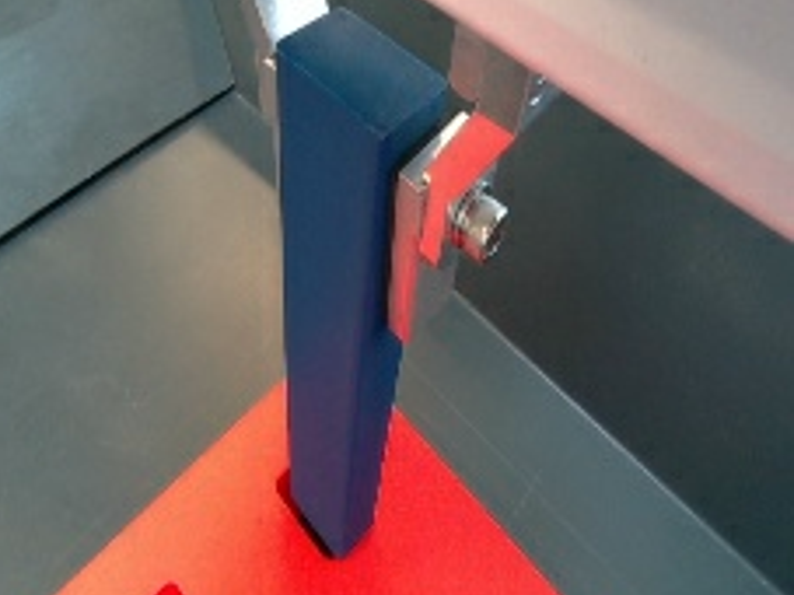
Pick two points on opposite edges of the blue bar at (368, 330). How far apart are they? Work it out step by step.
Physical span ≈ 14.5 cm
Endpoints: (360, 22), (373, 518)
Span in the image = sqrt((373 - 360)^2 + (518 - 22)^2) = 496 px
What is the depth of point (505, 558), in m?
0.224
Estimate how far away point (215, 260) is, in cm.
35.4
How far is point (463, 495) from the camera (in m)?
0.235
